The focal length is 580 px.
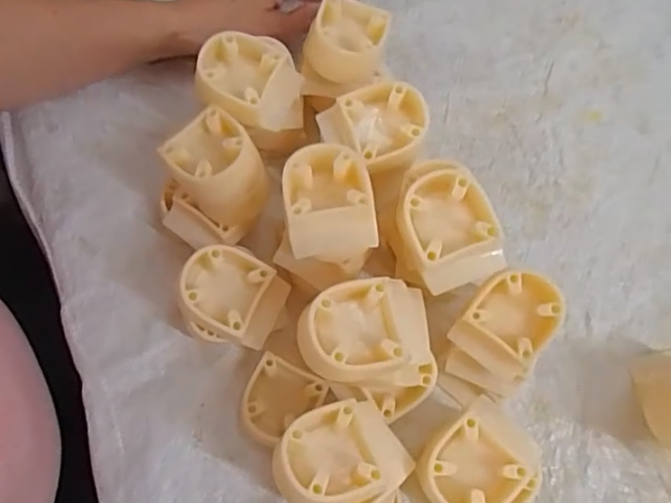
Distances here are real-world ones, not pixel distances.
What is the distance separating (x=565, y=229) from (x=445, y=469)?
19.8 cm

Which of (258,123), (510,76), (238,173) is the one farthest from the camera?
(510,76)

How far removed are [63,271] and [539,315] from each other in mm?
301

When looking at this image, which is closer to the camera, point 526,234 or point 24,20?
point 24,20

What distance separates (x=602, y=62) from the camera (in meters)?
0.47

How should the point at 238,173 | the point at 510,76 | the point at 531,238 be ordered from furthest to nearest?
1. the point at 510,76
2. the point at 531,238
3. the point at 238,173

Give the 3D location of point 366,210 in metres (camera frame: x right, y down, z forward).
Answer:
(0.016, -0.021, 0.299)

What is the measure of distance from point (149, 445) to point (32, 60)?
0.25 metres

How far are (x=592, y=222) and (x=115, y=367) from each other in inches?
13.44

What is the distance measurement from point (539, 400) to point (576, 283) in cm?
8.5

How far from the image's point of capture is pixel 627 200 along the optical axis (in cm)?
43.2

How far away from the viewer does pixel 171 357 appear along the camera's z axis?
365mm

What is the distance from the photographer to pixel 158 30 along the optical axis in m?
0.38

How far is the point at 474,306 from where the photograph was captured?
13.38 inches

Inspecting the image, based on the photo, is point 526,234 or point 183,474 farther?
point 526,234

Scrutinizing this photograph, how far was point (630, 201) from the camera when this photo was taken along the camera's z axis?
43.3 cm

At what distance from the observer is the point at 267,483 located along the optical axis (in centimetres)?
35.0

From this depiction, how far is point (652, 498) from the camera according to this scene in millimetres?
373

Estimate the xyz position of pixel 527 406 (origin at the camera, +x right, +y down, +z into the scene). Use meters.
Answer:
(0.122, 0.100, 0.379)

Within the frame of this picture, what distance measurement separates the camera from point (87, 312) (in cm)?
36.9

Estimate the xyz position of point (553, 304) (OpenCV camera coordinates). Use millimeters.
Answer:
(122, 30, 335)

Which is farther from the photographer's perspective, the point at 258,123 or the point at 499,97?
the point at 499,97

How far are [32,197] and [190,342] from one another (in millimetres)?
157
